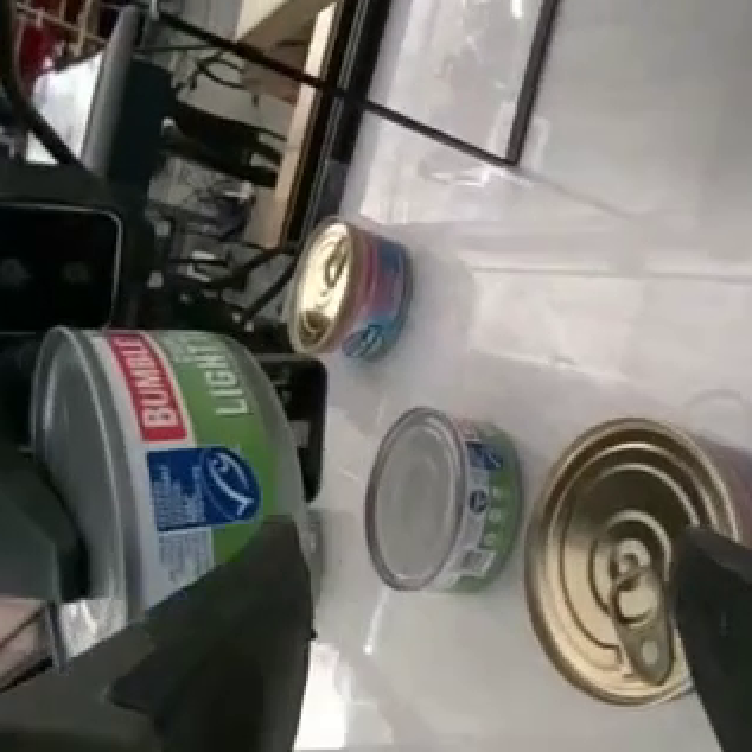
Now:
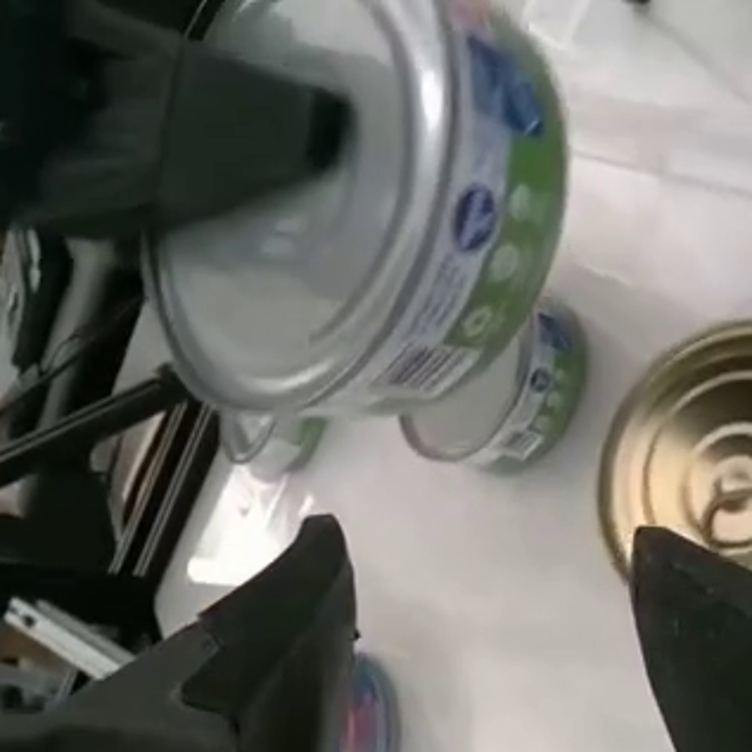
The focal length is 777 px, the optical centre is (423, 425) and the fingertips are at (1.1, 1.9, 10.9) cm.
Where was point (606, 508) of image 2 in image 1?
[535, 606]
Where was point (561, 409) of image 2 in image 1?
[505, 523]
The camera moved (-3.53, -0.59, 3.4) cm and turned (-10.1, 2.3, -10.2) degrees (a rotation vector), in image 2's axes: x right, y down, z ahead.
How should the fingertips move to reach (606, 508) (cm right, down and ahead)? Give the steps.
Match in image 1: (535, 606)
Lens distortion: small
Corrected for the turn = (535, 606) rotated by (10.1, -2.3, 10.2) degrees = (480, 480)
Disparity in x = 480 - 606 = -126 px
Pixels from centre = 480 - 423 = 57 px
Depth = (focal length × move right - pixels from centre × move ahead) / disparity = (777 × (-3.53) - 57 × 3.4) / (-126) = (-2742.81 - 193.8) / (-126) = -2936.61 / (-126) = 23.3 cm
Right of the camera = (x - centre x) × depth / focal length = (606 - 423) × 23.3 / 777 = 5.5 cm
Down from the camera = (y - centre y) × depth / focal length = (508 - 425) × 23.3 / 777 = 2.5 cm
From the fingertips = (right, down, depth) - fingertips = (5.5, 2.5, 23.3) - (1.1, 1.9, 10.9) = (4.4, 0.6, 12.4) cm
Between the fingers? no
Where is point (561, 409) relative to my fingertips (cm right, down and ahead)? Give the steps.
Match in image 1: (505, 523)
Lens distortion: small
Corrected for the turn = (505, 523) rotated by (10.1, -2.3, 10.2) degrees = (467, 396)
Disparity in x = 467 - 561 = -94 px
Pixels from centre = 467 - 423 = 44 px
Depth = (focal length × move right - pixels from centre × move ahead) / disparity = (777 × (-3.53) - 44 × 3.4) / (-94) = (-2742.81 - 149.6) / (-94) = -2892.41 / (-94) = 30.8 cm
Right of the camera = (x - centre x) × depth / focal length = (561 - 423) × 30.8 / 777 = 5.5 cm
Down from the camera = (y - centre y) × depth / focal length = (409 - 425) × 30.8 / 777 = -0.6 cm
From the fingertips = (right, down, depth) - fingertips = (5.5, -0.6, 30.8) - (1.1, 1.9, 10.9) = (4.4, -2.5, 19.9) cm
Between the fingers? no
